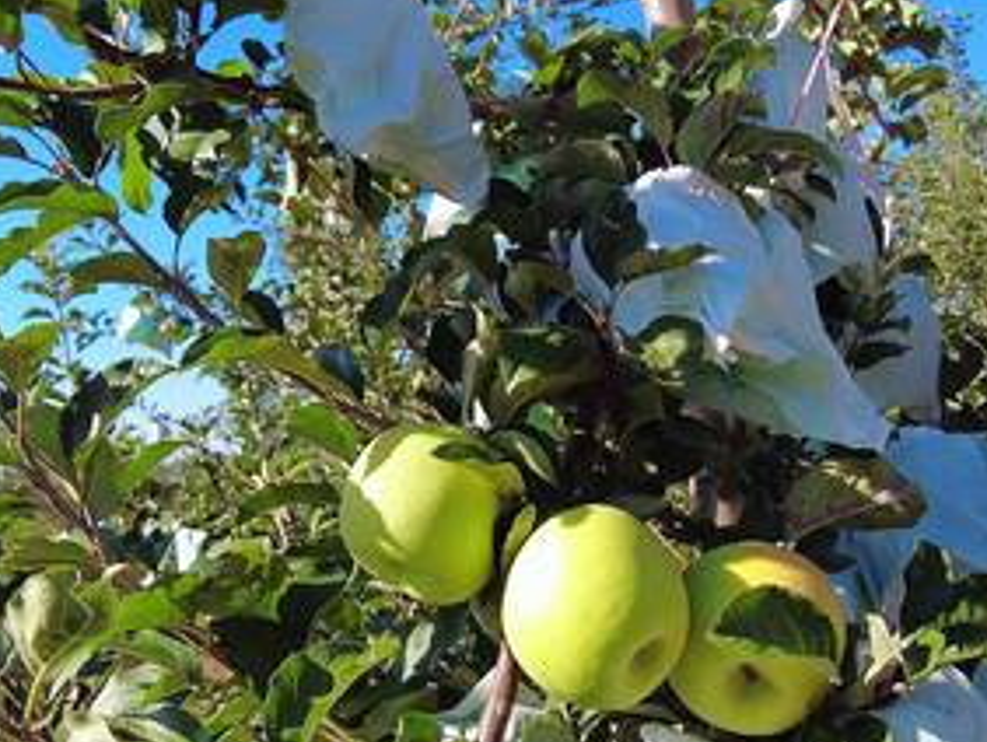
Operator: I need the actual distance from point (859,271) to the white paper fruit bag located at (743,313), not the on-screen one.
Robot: 19.3 cm.
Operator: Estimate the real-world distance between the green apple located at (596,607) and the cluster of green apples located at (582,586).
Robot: 1.0 cm.
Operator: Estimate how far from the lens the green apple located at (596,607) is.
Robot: 68.7 cm.
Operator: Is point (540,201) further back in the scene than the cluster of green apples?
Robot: Yes.
